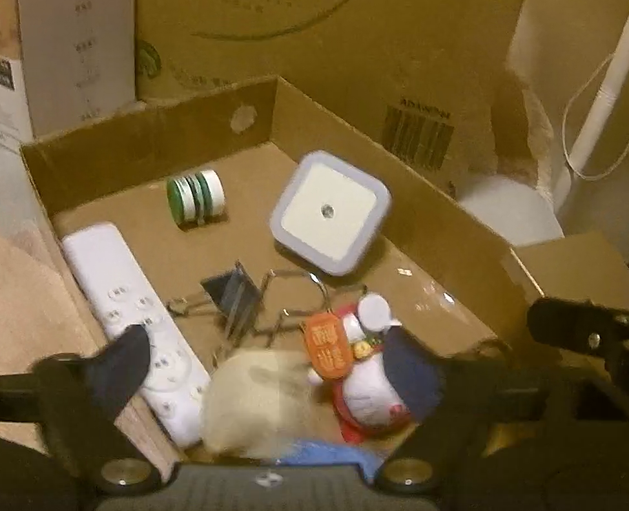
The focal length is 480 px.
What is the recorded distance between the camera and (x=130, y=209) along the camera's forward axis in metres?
0.323

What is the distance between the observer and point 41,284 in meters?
0.265

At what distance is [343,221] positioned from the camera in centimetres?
29.7

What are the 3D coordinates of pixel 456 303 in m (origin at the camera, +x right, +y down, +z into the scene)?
(0.096, 0.033, 0.317)

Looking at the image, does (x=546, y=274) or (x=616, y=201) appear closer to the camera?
(x=546, y=274)

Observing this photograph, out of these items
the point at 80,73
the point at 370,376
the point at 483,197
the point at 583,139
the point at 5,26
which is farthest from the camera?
the point at 583,139

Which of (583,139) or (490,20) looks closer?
(490,20)

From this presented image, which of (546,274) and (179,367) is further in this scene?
(179,367)

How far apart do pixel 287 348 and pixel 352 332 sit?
0.197 feet

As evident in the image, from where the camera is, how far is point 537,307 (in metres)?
0.181

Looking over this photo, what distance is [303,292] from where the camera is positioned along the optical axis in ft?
0.994

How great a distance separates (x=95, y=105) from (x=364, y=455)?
0.355 m

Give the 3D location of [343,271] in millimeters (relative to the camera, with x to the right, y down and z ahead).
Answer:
(18, 10, 294)

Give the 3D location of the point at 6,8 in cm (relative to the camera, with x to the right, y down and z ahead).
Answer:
(-21.1, -16.9, 25.0)

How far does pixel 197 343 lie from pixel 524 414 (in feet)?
0.685

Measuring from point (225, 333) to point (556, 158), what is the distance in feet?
2.600

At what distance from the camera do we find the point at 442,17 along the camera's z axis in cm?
29.9

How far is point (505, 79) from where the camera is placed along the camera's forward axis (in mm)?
628

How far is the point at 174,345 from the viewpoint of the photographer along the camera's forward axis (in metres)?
0.241

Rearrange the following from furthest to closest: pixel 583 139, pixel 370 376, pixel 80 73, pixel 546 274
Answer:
pixel 583 139 > pixel 80 73 > pixel 370 376 > pixel 546 274

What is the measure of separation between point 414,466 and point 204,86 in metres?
0.399

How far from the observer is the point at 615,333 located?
142mm

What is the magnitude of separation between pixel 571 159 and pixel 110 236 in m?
0.795
